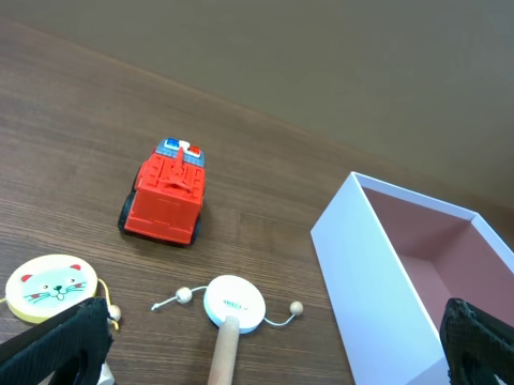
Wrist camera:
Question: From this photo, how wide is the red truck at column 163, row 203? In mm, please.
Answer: 49 mm

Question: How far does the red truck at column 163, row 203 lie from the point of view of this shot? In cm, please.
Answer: 25.0 cm

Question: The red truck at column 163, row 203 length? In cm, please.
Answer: 8.5 cm

